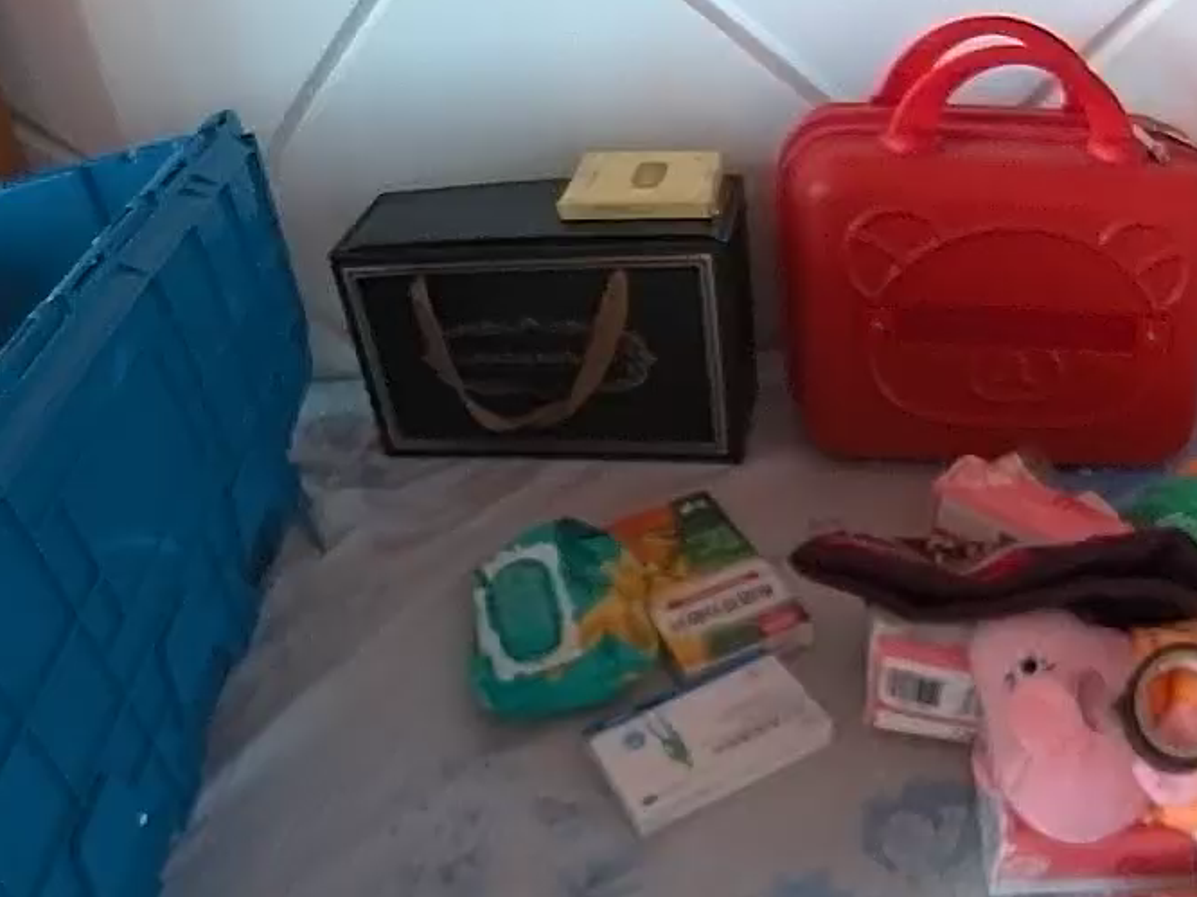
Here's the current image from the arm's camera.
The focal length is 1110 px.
If someone behind the camera can't find the pink plush, should I say check to the right or left of the green wipes pack?
right
A person facing toward the camera: which side of the pink plush is the green wipes pack on for them, left or right?
right
Would the test x < width / 2 evaluate to true for the blue crate @ (x=33, y=595)?
yes
To make the pink plush as far from the camera as the green wipes pack, which way would the pink plush need to move, toward the camera or away from the camera?
away from the camera
